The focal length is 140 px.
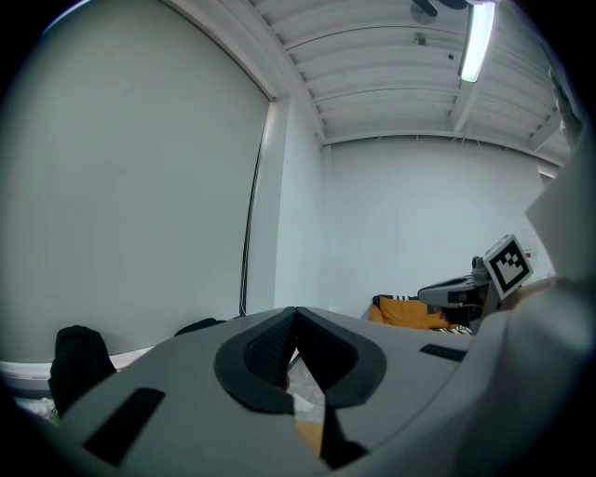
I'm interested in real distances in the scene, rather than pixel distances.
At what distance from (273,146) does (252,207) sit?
489 millimetres

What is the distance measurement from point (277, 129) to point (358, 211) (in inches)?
48.66

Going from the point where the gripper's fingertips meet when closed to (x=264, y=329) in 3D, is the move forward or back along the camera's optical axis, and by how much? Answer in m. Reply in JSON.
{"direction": "back", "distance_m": 0.038}

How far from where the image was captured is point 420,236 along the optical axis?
1.254 meters

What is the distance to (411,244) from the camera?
129.2 cm

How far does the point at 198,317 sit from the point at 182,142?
0.843m

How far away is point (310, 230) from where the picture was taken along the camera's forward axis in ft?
4.259

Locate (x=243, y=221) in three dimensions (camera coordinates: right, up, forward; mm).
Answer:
(-332, 124, 871)

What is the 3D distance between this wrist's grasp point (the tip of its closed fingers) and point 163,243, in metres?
0.641

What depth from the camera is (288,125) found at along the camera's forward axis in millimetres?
919

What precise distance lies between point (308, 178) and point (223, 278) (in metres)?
1.119

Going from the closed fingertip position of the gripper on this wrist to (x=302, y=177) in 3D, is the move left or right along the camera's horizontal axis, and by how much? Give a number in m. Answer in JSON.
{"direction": "right", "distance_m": 0.052}

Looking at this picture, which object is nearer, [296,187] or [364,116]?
[296,187]

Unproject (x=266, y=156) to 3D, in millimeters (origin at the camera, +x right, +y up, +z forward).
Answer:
(-210, 627, 942)

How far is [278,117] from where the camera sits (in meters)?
0.963

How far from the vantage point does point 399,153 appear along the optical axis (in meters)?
1.421

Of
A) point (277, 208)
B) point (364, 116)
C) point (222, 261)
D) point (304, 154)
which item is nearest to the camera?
point (222, 261)

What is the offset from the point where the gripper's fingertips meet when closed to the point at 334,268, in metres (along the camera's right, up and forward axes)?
(0.464, -0.285, 1.514)

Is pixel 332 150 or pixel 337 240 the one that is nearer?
pixel 337 240

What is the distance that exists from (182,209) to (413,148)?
2.472m

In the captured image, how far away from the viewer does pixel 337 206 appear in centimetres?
170.6

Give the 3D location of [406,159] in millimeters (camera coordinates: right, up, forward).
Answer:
(1427, 1037, 1381)

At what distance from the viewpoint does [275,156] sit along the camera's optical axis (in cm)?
90.5

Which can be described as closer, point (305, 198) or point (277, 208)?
point (277, 208)

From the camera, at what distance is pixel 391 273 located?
4.421 ft

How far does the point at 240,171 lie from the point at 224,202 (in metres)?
0.244

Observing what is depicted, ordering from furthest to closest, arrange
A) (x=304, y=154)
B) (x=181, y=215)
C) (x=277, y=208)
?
(x=304, y=154) → (x=277, y=208) → (x=181, y=215)
